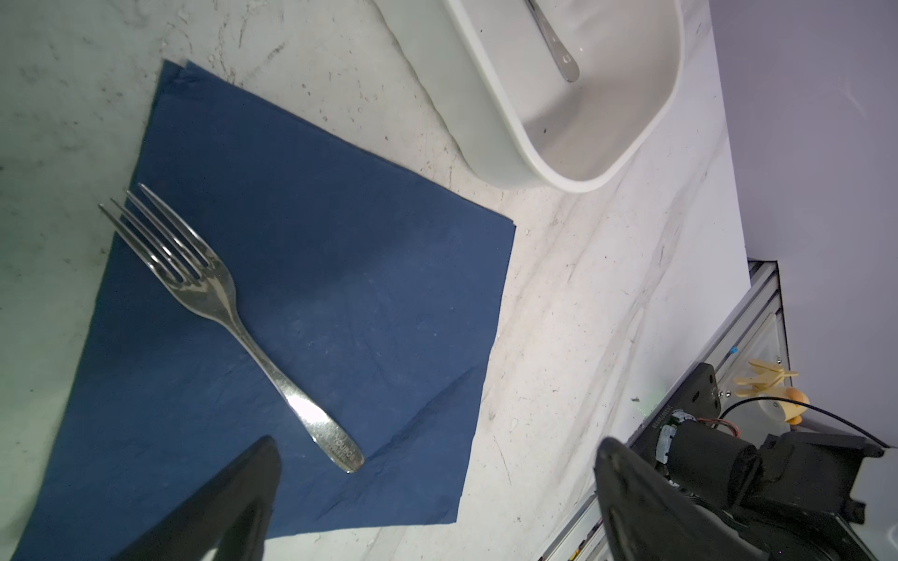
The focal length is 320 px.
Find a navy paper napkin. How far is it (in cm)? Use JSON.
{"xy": [366, 260], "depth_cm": 18.0}
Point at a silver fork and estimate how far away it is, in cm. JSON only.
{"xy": [182, 262], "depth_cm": 14.1}
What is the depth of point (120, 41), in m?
0.131
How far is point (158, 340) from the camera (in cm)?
14.0
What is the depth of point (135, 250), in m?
0.134
